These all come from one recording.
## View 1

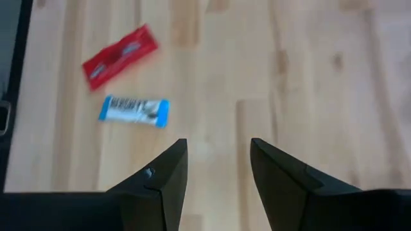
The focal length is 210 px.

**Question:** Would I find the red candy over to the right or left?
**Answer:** Left

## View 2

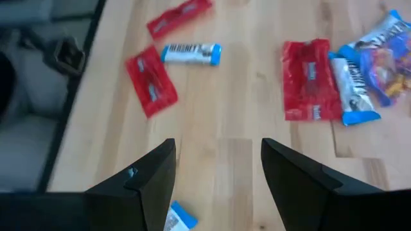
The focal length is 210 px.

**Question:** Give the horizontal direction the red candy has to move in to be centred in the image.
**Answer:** Left

